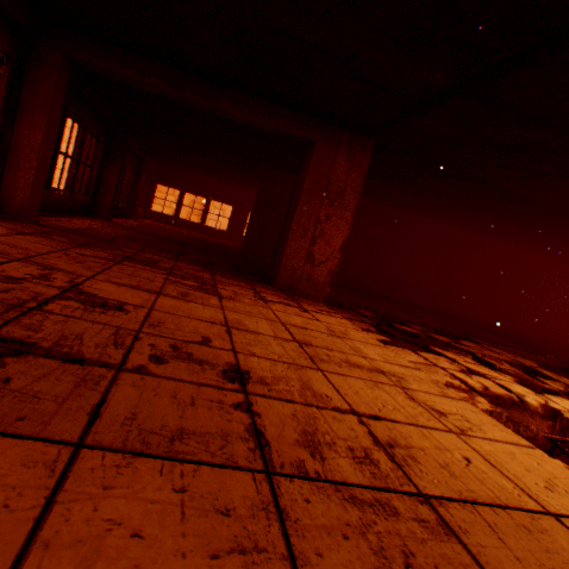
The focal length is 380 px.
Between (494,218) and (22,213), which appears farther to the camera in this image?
(494,218)

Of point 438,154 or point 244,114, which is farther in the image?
point 438,154

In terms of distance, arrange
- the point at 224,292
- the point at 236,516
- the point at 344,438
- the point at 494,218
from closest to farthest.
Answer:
the point at 236,516
the point at 344,438
the point at 224,292
the point at 494,218

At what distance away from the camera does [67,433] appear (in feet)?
3.56

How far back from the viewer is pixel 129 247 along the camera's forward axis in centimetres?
579

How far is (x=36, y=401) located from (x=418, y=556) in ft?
3.93

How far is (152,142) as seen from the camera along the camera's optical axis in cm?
985

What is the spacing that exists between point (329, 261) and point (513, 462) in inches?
178

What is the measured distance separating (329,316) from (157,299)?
2314mm

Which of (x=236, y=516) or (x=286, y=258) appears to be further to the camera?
(x=286, y=258)

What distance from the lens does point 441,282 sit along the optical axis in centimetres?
1245

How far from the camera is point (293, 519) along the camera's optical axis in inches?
40.6

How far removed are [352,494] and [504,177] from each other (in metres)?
6.51

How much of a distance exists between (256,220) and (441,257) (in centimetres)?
604

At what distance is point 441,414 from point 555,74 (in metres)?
2.97

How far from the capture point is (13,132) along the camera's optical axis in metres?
4.92

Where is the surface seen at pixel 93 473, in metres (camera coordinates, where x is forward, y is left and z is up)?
(0.97, 0.49, -0.48)

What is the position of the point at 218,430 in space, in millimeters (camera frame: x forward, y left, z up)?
(1352, 236, -511)

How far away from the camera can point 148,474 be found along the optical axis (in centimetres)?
103

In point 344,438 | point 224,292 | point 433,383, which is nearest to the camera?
point 344,438

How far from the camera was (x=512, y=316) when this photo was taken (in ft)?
43.5

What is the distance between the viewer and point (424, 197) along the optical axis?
902cm

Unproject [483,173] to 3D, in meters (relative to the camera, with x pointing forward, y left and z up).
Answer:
(6.35, -3.27, 1.85)
